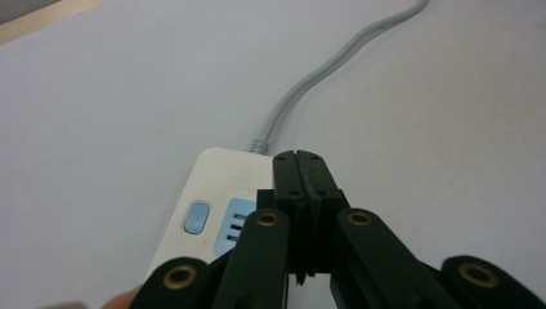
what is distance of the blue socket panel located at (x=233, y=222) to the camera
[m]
Close to 0.162 m.
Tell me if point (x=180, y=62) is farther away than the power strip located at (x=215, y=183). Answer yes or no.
Yes
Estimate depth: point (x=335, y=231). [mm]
Point (x=335, y=231) sits about 73 mm away.
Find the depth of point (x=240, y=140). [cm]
Roughly 22.8 cm from the viewpoint.
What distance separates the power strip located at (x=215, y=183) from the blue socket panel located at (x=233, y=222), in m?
Estimated: 0.029 m.
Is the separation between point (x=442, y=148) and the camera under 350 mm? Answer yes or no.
Yes
